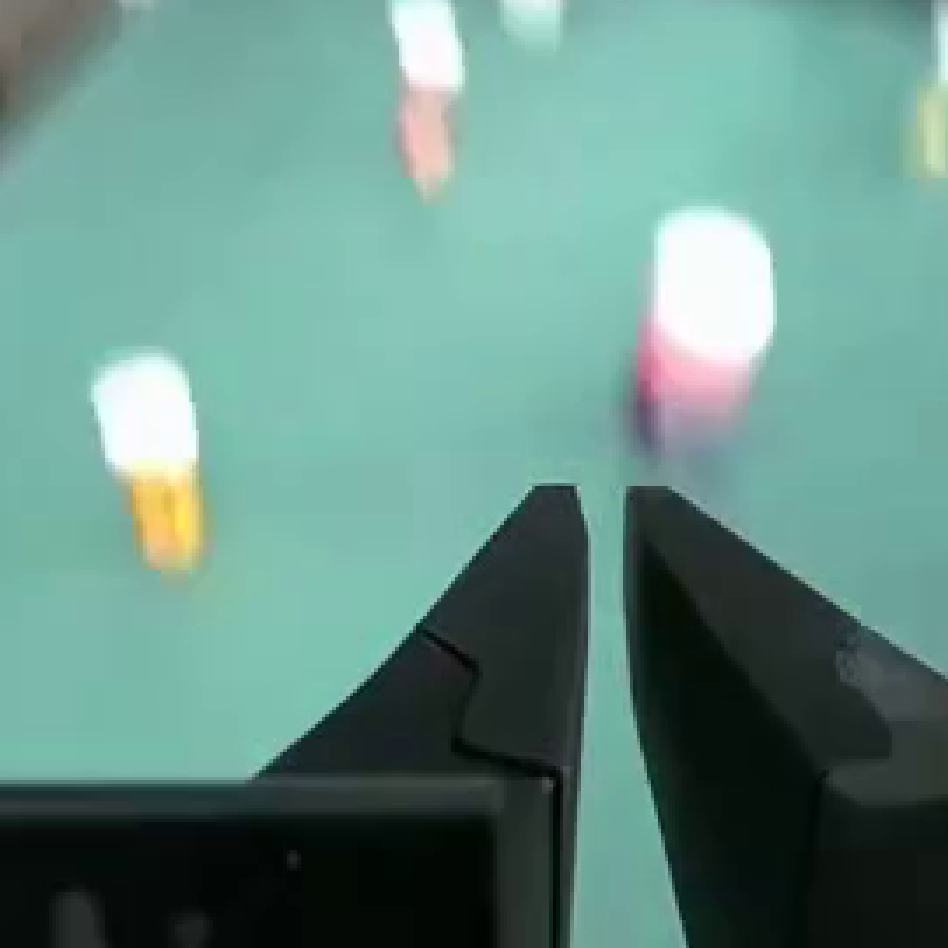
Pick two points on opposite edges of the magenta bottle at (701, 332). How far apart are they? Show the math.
Actual size ≈ 4.1 cm
Edge pixels: (640, 322), (767, 344)
Size in the image = sqrt((767 - 640)^2 + (344 - 322)^2) = 129 px
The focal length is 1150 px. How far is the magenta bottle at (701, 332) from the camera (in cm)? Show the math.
Depth = focal length * actual size / size in the image = 1150 * 4.1 / 129 = 36.6 cm
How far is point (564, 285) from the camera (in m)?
0.45
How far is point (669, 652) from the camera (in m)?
0.09
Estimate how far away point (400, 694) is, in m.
0.07
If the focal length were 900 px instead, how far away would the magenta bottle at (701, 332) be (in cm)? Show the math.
Depth = focal length * actual size / size in the image = 900 * 4.1 / 129 = 28.6 cm
